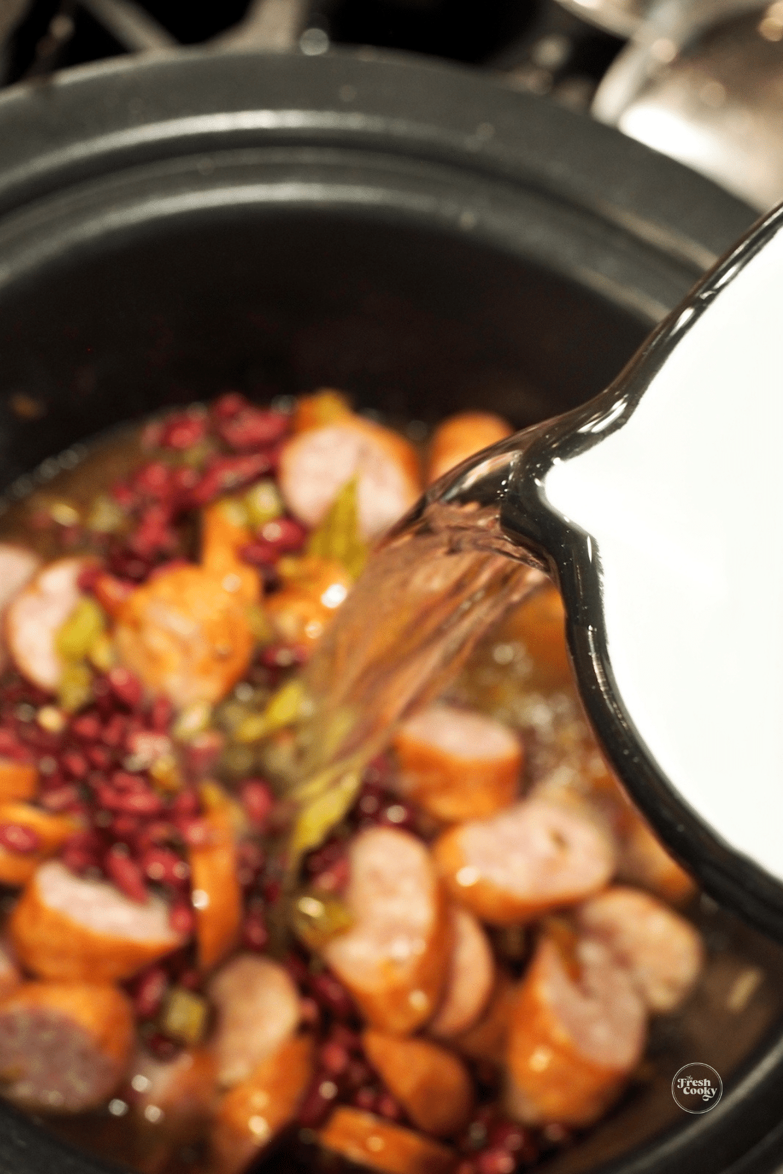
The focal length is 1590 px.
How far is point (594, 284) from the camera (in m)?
0.334
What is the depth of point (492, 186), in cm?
33.4
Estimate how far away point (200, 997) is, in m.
0.328
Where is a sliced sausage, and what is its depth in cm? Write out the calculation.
Location: (393, 931)
Edge pixels: (389, 827), (396, 1032)
Apparent span = sqrt((396 - 389)^2 + (1032 - 827)^2) = 205 px
Physical span: about 4.2 cm
Depth = focal length * physical span / apparent span = 1590 * 4.2 / 205 = 32.6 cm
